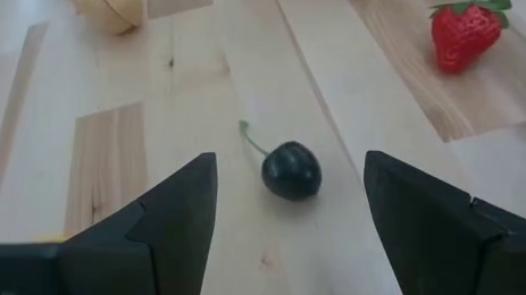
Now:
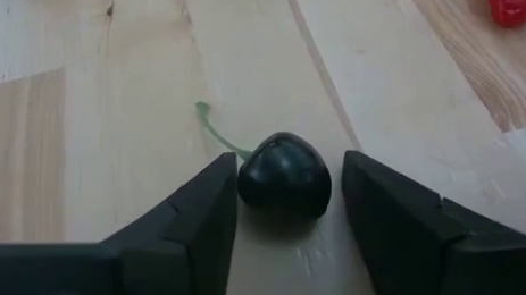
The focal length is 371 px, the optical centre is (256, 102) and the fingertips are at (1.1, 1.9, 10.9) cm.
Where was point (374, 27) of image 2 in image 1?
[359, 73]
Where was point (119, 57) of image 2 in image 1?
[180, 95]
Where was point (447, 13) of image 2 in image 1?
[408, 63]
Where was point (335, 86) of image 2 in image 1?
[330, 112]
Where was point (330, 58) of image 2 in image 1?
[327, 94]
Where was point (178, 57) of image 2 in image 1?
[222, 94]
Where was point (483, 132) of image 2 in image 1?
[431, 142]
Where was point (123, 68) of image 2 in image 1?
[183, 102]
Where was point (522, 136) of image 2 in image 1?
[457, 145]
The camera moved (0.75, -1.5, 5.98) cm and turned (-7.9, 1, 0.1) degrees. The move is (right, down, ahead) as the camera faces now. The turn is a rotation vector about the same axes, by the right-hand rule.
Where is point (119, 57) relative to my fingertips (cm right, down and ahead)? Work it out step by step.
Same point in image 1: (180, 95)
Lens distortion: small
Without the rotation = (180, 95) rotated by (7.9, -1, -0.1) degrees = (172, 43)
Parallax in x = 172 - 119 = 53 px
Pixels from centre = 172 - 256 = -84 px
Depth = (focal length * move right - pixels from centre * move ahead) / parallax = (371 * 0.75 - (-84) * 5.98) / 53 = (278.25 - (-502.32)) / 53 = 780.57 / 53 = 14.7 cm
Right of the camera = (x - centre x) * depth / focal length = (119 - 256) * 14.7 / 371 = -5.4 cm
Down from the camera = (y - centre y) * depth / focal length = (57 - 102) * 14.7 / 371 = -1.8 cm
Offset = (right, down, depth) - fingertips = (-5.4, -1.8, 14.7) - (1.1, 1.9, 10.9) = (-6.5, -3.7, 3.8) cm
If I closed now, would that point be between the fingertips? no
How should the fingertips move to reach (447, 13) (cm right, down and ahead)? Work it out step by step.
Same point in image 1: (408, 63)
Lens distortion: small
Without the rotation = (408, 63) rotated by (7.9, -1, -0.1) degrees = (404, 10)
Parallax in x = 404 - 447 = -43 px
Pixels from centre = 404 - 256 = 148 px
Depth = (focal length * move right - pixels from centre * move ahead) / parallax = (371 * 0.75 - 148 * 5.98) / (-43) = (278.25 - 885.04) / (-43) = -606.79 / (-43) = 14.1 cm
Right of the camera = (x - centre x) * depth / focal length = (447 - 256) * 14.1 / 371 = 7.3 cm
Down from the camera = (y - centre y) * depth / focal length = (13 - 102) * 14.1 / 371 = -3.4 cm
Offset = (right, down, depth) - fingertips = (7.3, -3.4, 14.1) - (1.1, 1.9, 10.9) = (6.2, -5.3, 3.2) cm
If I closed now, would that point be between the fingertips? no
